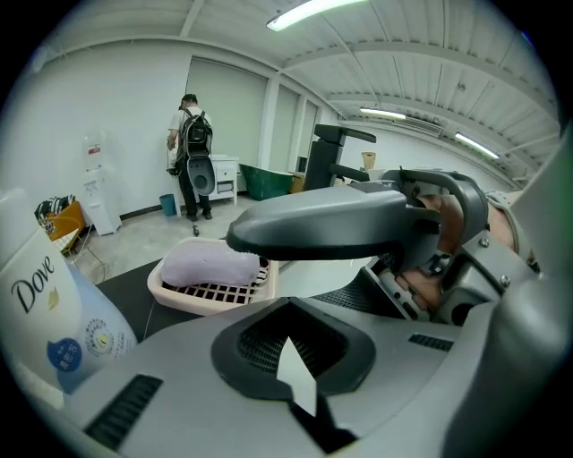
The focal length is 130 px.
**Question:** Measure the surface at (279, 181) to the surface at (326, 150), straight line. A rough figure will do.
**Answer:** about 2.5 metres

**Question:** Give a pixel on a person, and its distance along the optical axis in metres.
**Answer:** (187, 182), 1.3 metres

